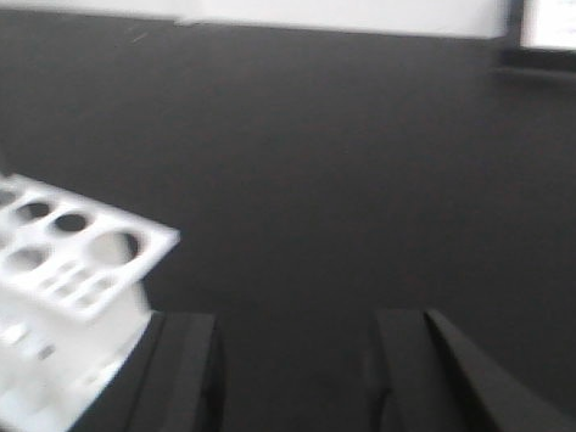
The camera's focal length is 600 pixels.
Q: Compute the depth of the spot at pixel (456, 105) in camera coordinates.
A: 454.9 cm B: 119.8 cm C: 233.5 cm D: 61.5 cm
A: D: 61.5 cm
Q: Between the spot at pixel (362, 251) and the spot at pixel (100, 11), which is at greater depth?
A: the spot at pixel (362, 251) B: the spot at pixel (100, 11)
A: B: the spot at pixel (100, 11)
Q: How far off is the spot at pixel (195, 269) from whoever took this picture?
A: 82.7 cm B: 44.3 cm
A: B: 44.3 cm
